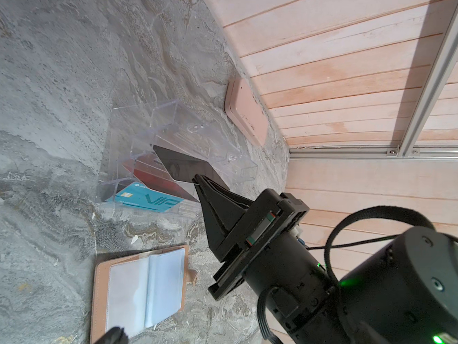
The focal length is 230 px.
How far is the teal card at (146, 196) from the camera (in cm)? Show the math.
Physical span ≈ 7.2 cm
Endpoints: (120, 191), (177, 203)
Span in pixels = √((177 − 120)² + (203 − 191)²) = 58 px
Distance = focal length × physical span ÷ span in pixels = 230 × 7.2 ÷ 58 = 28.6 cm
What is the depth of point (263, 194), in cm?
16.3
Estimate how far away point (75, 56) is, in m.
0.221
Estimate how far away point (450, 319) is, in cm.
10.1
